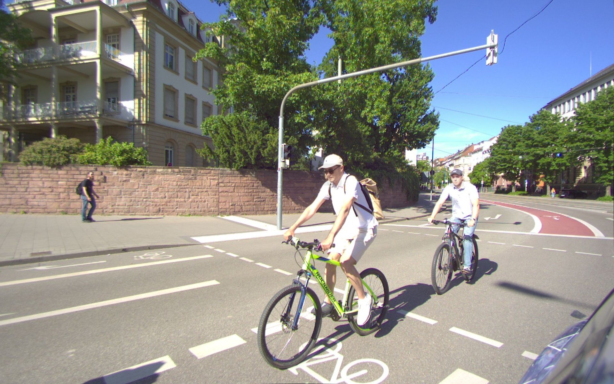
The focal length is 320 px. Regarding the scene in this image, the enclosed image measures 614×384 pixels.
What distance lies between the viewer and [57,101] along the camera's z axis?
25.2 meters

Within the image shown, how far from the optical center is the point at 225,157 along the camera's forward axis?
1570 cm

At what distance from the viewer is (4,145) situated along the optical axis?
100 ft

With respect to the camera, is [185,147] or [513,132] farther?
[513,132]

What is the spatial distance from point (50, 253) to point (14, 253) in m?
0.70

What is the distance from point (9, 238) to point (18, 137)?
24.8m

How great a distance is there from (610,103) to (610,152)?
6257 millimetres

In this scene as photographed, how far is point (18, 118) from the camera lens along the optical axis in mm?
26186

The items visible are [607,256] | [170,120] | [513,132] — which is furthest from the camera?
[513,132]

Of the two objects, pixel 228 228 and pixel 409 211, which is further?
pixel 409 211

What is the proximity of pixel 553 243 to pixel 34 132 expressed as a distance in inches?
1521

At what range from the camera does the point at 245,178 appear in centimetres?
1631

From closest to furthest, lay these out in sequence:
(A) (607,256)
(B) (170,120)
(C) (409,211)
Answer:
1. (A) (607,256)
2. (C) (409,211)
3. (B) (170,120)

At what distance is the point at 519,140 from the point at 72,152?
80847mm

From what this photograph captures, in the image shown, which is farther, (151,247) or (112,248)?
(151,247)

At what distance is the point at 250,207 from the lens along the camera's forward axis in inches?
648

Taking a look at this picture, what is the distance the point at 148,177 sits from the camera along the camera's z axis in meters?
14.9

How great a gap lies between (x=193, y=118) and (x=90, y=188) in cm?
2228

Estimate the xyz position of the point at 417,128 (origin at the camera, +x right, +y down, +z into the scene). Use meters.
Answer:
(11.47, -5.77, 31.69)

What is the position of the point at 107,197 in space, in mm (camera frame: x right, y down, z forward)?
(-8947, 395, 14528)

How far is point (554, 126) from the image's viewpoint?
5395cm

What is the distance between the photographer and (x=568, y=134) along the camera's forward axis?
4373 cm

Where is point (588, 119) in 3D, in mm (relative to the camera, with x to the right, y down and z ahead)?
(38231, -8815, 42479)
